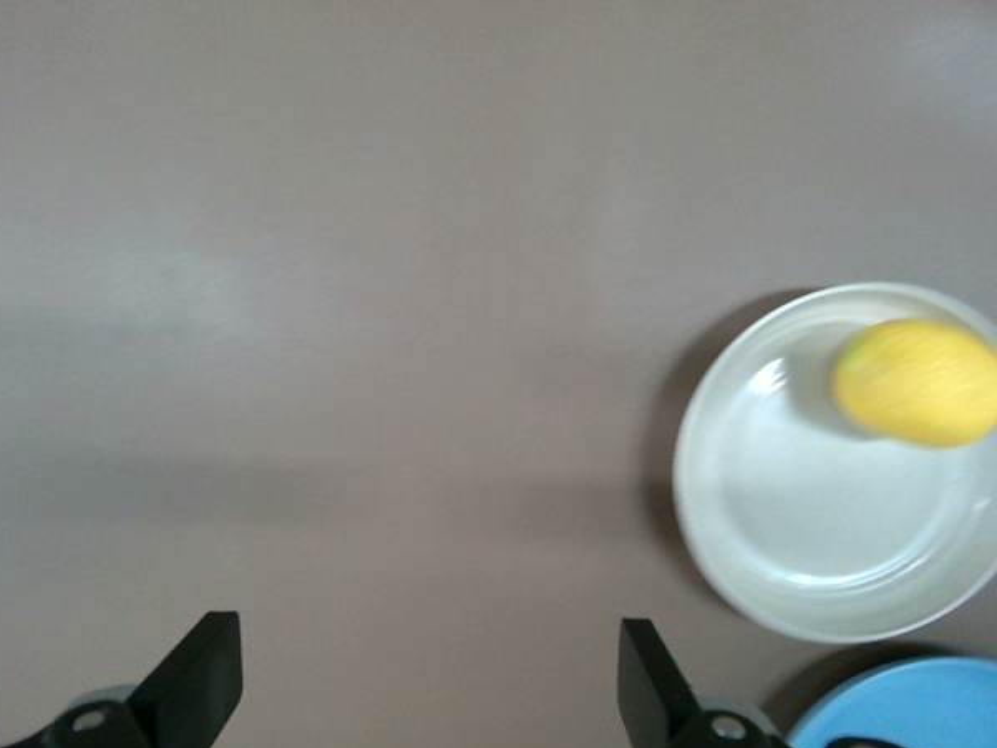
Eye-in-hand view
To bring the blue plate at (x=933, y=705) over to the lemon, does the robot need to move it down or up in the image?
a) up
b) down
a)

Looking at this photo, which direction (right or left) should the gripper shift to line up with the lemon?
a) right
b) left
a)

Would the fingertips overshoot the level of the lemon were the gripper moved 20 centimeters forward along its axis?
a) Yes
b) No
a)

